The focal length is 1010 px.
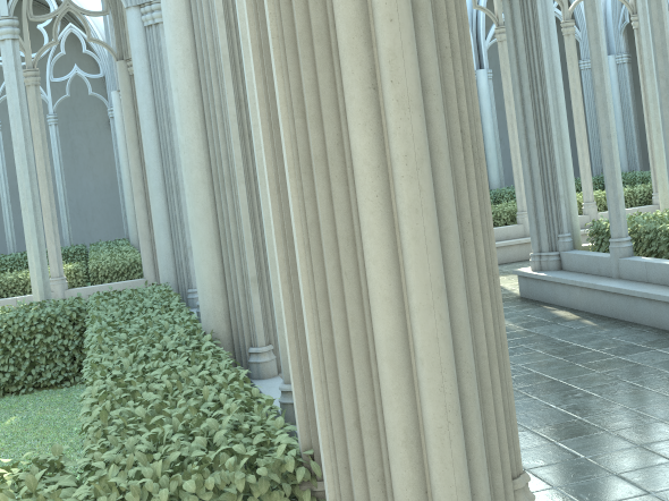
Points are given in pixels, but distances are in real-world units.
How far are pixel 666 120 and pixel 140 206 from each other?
888 cm

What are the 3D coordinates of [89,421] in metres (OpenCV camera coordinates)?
(-1.18, 0.82, 4.93)

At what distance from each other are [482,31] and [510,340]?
17.3 m

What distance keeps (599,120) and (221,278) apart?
5692mm

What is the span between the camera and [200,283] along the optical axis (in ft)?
23.3

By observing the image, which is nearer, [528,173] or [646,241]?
[646,241]

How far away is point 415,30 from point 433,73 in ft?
0.50

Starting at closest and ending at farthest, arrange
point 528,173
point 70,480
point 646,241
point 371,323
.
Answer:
point 371,323, point 70,480, point 646,241, point 528,173

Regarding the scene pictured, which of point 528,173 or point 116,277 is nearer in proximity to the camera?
point 528,173

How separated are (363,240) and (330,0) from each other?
0.78 m

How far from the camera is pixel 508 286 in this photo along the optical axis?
14271 millimetres

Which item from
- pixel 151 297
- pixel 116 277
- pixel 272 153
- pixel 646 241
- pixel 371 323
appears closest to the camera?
pixel 371 323

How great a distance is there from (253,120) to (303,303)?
2.30 meters

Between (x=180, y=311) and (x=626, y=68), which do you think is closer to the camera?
(x=180, y=311)

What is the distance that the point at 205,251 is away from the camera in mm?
7041

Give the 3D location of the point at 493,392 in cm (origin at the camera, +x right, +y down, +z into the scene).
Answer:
(55, 49, 347)

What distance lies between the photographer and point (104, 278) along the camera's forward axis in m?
16.5

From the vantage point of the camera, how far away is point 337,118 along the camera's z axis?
3.27 m

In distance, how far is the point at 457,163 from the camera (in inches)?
133

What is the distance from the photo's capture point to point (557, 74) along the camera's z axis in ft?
41.2

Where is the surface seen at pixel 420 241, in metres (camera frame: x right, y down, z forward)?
(0.27, -0.03, 3.15)

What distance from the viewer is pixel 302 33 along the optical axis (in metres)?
3.25

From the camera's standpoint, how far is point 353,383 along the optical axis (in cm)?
335
